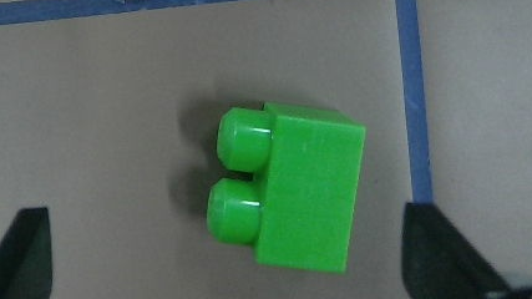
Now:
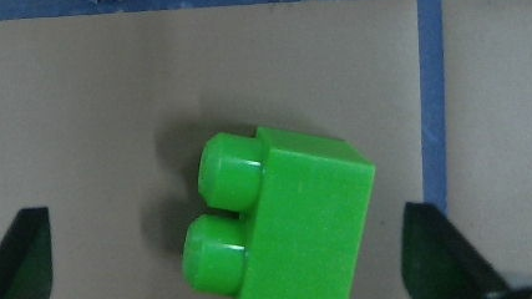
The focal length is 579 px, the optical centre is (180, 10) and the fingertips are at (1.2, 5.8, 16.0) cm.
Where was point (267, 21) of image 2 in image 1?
[268, 12]
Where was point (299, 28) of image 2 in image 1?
[296, 17]
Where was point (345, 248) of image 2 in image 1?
[344, 196]
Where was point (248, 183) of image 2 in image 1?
[260, 146]
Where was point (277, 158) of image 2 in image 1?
[283, 124]
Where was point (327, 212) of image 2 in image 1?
[327, 167]
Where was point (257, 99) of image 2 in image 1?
[263, 78]
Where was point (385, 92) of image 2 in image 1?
[371, 68]
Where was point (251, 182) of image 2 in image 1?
[262, 145]
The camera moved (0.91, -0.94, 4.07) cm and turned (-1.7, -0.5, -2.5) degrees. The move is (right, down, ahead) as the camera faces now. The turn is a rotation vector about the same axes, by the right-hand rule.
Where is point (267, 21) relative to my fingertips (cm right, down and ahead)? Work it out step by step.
In image 1: (268, 12)
Lens distortion: small
Without the rotation = (268, 12) rotated by (1.7, 0.5, 2.5) degrees = (273, -1)
Shift in y = -1 - 21 = -22 px
Pixels from centre = -1 - 10 = -11 px
Depth = (focal length * move down - pixels from centre * move ahead) / shift = (579 * (-0.94) - (-11) * 4.07) / (-22) = (-544.26 - (-44.77)) / (-22) = -499.49 / (-22) = 22.7 cm
Right of the camera = (x - centre x) * depth / focal length = (267 - 180) * 22.7 / 579 = 3.4 cm
Down from the camera = (y - centre y) * depth / focal length = (21 - 10) * 22.7 / 579 = 0.4 cm
Offset = (right, down, depth) - fingertips = (3.4, 0.4, 22.7) - (1.2, 5.8, 16.0) = (2.2, -5.4, 6.7) cm
Would the fingertips close on that exact spot? no
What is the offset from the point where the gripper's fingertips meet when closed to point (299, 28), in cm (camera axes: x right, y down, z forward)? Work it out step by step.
In image 1: (296, 17)
Lens distortion: small
Without the rotation = (296, 17) rotated by (1.7, 0.5, 2.5) degrees = (301, 5)
Shift in y = 5 - 28 = -23 px
Pixels from centre = 5 - 10 = -5 px
Depth = (focal length * move down - pixels from centre * move ahead) / shift = (579 * (-0.94) - (-5) * 4.07) / (-23) = (-544.26 - (-20.35)) / (-23) = -523.91 / (-23) = 22.8 cm
Right of the camera = (x - centre x) * depth / focal length = (299 - 180) * 22.8 / 579 = 4.7 cm
Down from the camera = (y - centre y) * depth / focal length = (28 - 10) * 22.8 / 579 = 0.7 cm
Offset = (right, down, depth) - fingertips = (4.7, 0.7, 22.8) - (1.2, 5.8, 16.0) = (3.5, -5.1, 6.8) cm
Would the fingertips close on that exact spot? no
